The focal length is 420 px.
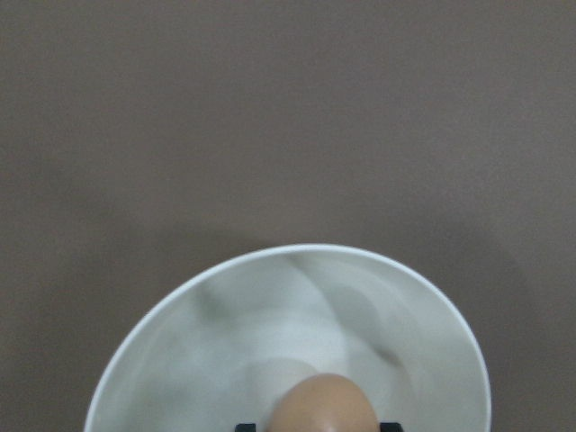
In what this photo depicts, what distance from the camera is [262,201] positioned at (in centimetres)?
15.6

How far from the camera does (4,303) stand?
14.3 centimetres

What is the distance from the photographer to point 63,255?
0.145 metres

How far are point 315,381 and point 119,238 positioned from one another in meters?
0.088

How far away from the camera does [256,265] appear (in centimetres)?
15.0

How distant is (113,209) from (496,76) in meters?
0.155

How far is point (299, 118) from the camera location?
0.154m

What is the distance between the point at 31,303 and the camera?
145 millimetres

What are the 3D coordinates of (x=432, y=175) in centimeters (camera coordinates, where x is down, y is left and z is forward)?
(-1.7, -5.7, 16.7)

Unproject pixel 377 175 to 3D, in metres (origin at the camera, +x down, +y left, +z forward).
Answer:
(-0.017, -0.035, 0.163)

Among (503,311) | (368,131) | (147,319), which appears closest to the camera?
(147,319)

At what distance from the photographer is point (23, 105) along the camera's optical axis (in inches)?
5.37

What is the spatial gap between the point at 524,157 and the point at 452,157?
33 mm

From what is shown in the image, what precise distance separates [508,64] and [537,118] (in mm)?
26

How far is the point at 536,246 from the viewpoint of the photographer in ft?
0.590

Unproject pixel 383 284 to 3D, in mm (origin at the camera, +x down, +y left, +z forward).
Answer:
(24, -35, 154)

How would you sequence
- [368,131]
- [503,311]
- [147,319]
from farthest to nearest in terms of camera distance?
[503,311], [368,131], [147,319]

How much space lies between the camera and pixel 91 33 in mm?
137

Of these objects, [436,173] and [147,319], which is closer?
[147,319]

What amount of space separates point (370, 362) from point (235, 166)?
0.091m

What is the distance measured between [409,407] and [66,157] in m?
0.154

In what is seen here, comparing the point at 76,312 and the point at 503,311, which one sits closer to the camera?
the point at 76,312

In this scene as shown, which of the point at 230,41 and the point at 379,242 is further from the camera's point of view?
the point at 379,242
